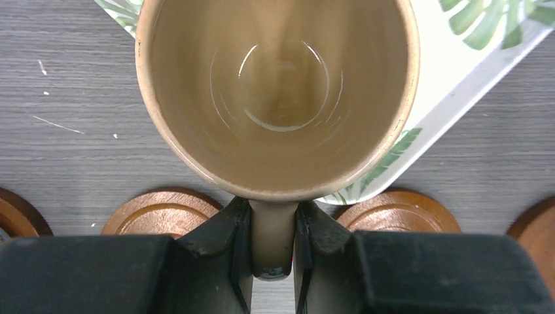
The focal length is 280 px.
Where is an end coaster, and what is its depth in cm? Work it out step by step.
Location: (401, 210)
Edge pixels: (345, 210), (448, 211)
Size in pixels = √((448 − 345)² + (211 − 210)²) = 103 px
Physical size ≈ 7.5 cm
Depth = focal length × physical size ÷ size in pixels = 280 × 7.5 ÷ 103 = 20.4 cm
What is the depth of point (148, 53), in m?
0.087
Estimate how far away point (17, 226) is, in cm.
20.4
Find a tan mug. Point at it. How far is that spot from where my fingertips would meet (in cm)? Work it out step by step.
Where the fingertips would meet: at (272, 192), depth ≈ 14.9 cm
Tan mug: at (278, 80), depth ≈ 16.1 cm
Ahead = object depth − fingertip depth = 16.1 − 14.9 = 1.2 cm
Right of the fingertips ≈ 0.3 cm
Down from the fingertips ≈ -6.3 cm
Straight-line distance = √(ahead² + right² + down²) = √(1.2² + 0.3² + (-6.3)²) = 6.4 cm
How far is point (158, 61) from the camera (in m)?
0.091
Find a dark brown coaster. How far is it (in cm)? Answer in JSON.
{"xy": [21, 220], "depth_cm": 20.3}
